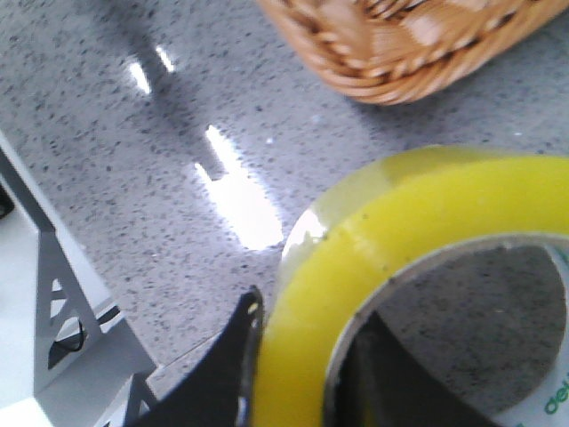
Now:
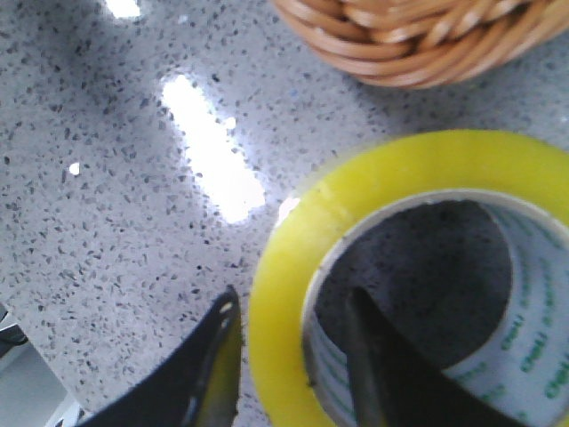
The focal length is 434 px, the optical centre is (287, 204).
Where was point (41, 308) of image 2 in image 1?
[128, 279]
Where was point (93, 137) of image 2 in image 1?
[171, 151]
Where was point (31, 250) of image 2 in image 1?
[123, 235]
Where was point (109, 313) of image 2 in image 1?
[179, 283]
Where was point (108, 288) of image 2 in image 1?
[179, 263]
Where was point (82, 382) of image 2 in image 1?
[156, 338]
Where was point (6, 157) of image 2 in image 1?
[108, 167]
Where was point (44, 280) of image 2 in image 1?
[131, 258]
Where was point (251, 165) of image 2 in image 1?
[284, 170]
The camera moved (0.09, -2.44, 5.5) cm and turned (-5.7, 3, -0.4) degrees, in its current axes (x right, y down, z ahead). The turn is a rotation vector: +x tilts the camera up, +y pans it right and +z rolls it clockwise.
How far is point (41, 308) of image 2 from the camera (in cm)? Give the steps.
In image 1: (128, 279)
Lens distortion: small
Corrected for the turn = (128, 279) rotated by (5.7, -3, 0.4) degrees = (103, 235)
Shift in y = 235 - 308 = -73 px
Pixels from centre = 235 - 204 = 31 px
Depth = (focal length * move down - pixels from centre * move ahead) / shift = (434 * (-2.44) - 31 * 5.5) / (-73) = (-1058.96 - 170.5) / (-73) = -1229.46 / (-73) = 16.8 cm
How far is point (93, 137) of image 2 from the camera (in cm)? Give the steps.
In image 1: (171, 151)
Lens distortion: small
Corrected for the turn = (171, 151) rotated by (5.7, -3, 0.4) degrees = (145, 104)
Shift in x = 145 - 93 = 52 px
Pixels from centre = 145 - 287 = -142 px
Depth = (focal length * move right - pixels from centre * move ahead) / shift = (434 * 0.09 - (-142) * 5.5) / 52 = (39.06 - (-781)) / 52 = 820.06 / 52 = 15.8 cm
